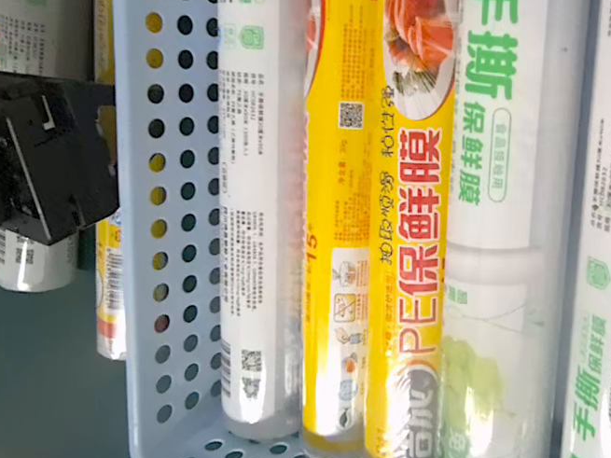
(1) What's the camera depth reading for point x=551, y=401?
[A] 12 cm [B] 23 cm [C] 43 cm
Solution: B
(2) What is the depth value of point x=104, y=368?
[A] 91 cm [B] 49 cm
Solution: B
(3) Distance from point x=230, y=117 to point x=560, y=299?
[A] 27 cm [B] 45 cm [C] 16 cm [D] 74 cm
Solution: C
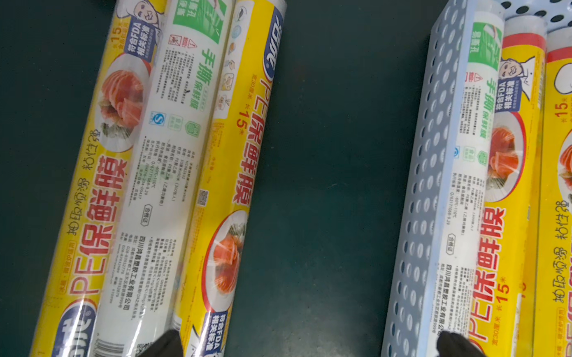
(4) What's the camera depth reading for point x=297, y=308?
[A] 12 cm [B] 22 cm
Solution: B
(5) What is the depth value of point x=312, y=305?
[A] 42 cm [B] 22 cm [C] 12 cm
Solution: B
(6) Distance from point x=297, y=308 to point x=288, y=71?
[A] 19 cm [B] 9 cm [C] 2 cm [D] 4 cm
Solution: A
